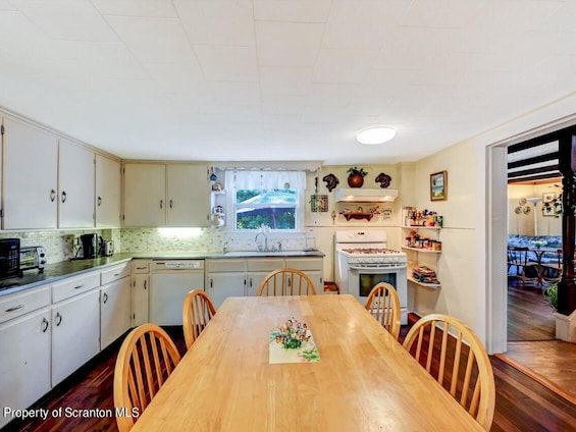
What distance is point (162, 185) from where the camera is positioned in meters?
3.57

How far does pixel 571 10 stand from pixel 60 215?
3.65 m

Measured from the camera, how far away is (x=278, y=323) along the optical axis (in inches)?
60.5

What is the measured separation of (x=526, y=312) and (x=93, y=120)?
5584 mm

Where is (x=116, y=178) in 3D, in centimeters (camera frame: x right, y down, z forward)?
(-219, -47, 345)

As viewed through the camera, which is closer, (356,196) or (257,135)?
(257,135)

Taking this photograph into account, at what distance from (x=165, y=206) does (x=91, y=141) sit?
1100 millimetres

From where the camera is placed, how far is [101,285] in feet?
8.70

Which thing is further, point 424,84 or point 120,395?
point 424,84

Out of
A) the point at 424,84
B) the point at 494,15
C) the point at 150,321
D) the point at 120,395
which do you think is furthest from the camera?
the point at 150,321

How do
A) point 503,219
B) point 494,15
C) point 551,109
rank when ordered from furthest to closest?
point 503,219, point 551,109, point 494,15

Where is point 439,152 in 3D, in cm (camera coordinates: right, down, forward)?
(184, -77, 327)

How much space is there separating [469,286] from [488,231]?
636 mm

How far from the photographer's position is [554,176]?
5903 millimetres

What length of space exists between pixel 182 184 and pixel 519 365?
4058 mm

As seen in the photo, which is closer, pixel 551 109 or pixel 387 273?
pixel 551 109

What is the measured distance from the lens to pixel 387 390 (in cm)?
93

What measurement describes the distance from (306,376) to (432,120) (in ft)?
7.17

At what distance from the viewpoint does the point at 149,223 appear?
3.53 meters

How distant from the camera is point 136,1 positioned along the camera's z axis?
1.03 metres

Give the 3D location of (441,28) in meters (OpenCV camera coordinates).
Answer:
(0.67, -0.82, 1.17)

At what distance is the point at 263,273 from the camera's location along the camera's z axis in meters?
3.32

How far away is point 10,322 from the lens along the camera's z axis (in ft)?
5.64
